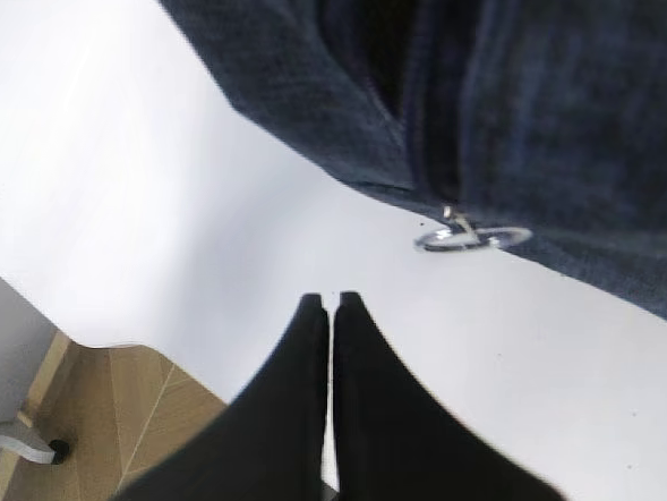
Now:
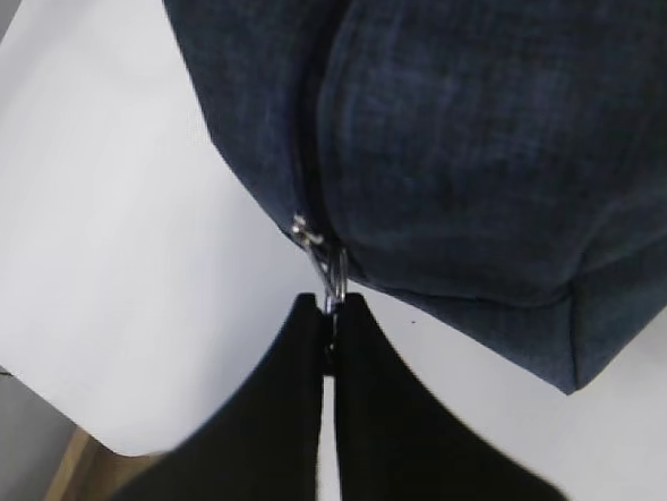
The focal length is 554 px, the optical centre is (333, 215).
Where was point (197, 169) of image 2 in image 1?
out of view
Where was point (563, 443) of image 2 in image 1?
[587, 365]
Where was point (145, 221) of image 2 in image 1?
[71, 58]
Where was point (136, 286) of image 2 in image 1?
[64, 140]
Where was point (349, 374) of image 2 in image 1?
on the gripper
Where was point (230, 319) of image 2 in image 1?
[172, 184]
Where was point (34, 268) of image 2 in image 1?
out of view
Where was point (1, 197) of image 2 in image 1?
out of view
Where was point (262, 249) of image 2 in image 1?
[211, 97]
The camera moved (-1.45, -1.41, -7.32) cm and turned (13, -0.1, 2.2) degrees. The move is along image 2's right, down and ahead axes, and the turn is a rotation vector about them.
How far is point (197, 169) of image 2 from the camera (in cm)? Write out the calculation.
In image 1: out of view, so can't triangulate
Estimated depth ~ 38.3 cm
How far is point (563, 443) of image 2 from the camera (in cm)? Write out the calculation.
In image 1: (587, 365)
Lens distortion: small
Corrected for the turn = (587, 365) rotated by (-13, 0.1, -2.2) degrees = (620, 500)
Disparity in x = 620 - 563 = 57 px
Pixels from centre = 620 - 333 = 287 px
Depth = (focal length * move right - pixels from centre * move ahead) / disparity = (554 * (-1.45) - 287 * (-7.32)) / 57 = (-803.3 - (-2100.84)) / 57 = 1297.54 / 57 = 22.8 cm
